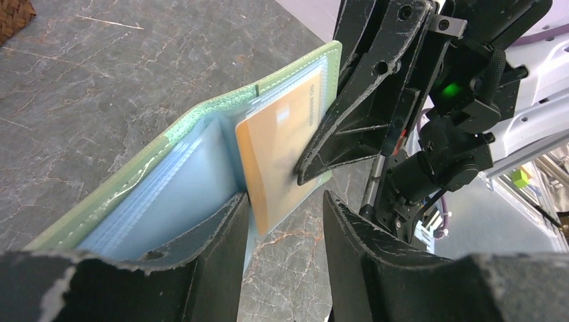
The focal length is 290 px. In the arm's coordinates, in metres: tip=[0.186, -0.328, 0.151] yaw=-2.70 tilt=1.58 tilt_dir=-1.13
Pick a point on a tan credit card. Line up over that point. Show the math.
Tan credit card: at (275, 132)
Going straight down, the gripper lands at: (274, 209)
Gap right in the image ≈ -0.020 m
Gap up in the image ≈ 0.014 m
Image right, in the arm's axes = (cos(yaw), sin(yaw)) = (cos(-2.70), sin(-2.70)) = (-0.904, -0.427)
Image up, in the arm's axes = (-sin(yaw), cos(yaw)) = (0.427, -0.904)
Move = gap right × image right + gap up × image up = -0.020 × (-0.904, -0.427) + 0.014 × (0.427, -0.904) = (0.024, -0.004) m
Target = tip + move = (0.186, -0.328) + (0.024, -0.004) = (0.210, -0.332) m
Distance to move = √(0.024² + (-0.004)²) = 0.024 m
Lined up before the move (within 0.02 m)? 0.024 ≥ 0.02, so no
